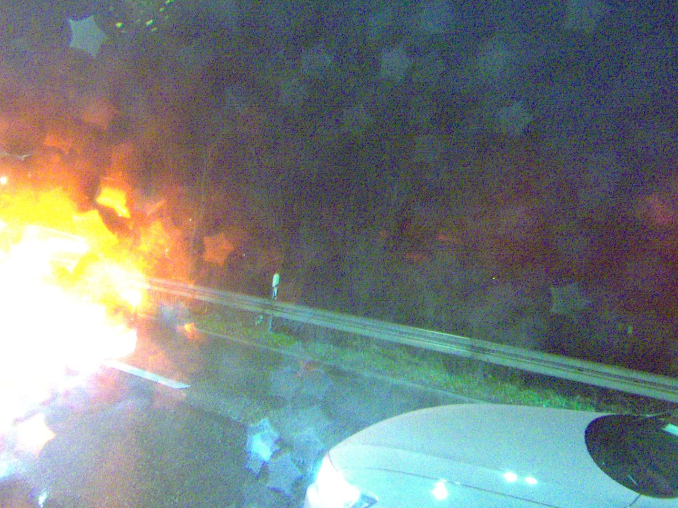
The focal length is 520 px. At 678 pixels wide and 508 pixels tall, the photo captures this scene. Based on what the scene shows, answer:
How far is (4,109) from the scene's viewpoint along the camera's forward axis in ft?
104

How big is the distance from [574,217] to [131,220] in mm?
20247

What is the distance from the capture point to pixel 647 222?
568 inches

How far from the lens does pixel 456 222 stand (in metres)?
12.8

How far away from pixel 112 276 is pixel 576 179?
87.8 feet

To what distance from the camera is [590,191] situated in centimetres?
2632

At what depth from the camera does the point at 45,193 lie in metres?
21.4

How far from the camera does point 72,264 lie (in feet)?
15.5

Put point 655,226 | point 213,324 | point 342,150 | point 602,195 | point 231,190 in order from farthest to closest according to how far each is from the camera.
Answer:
1. point 602,195
2. point 231,190
3. point 655,226
4. point 342,150
5. point 213,324

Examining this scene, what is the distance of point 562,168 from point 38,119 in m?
38.2

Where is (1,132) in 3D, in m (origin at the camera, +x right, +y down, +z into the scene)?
(-22.28, -7.75, 32.84)

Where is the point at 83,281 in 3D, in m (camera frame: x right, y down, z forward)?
(-2.35, 0.24, 4.61)

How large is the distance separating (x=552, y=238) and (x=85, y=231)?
22.2 meters

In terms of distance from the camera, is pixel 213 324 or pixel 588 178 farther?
pixel 588 178

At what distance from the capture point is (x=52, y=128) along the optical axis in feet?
116

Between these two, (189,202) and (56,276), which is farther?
(189,202)

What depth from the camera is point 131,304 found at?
193 inches

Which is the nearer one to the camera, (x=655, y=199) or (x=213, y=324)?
(x=213, y=324)

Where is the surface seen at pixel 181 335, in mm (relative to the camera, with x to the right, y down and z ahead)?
(-2864, 1434, 9225)

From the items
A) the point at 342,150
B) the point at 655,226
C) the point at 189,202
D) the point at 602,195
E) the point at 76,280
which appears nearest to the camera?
the point at 76,280

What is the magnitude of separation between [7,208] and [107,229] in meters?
7.89

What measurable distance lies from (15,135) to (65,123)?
12.4 ft

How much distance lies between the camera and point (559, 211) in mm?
27214
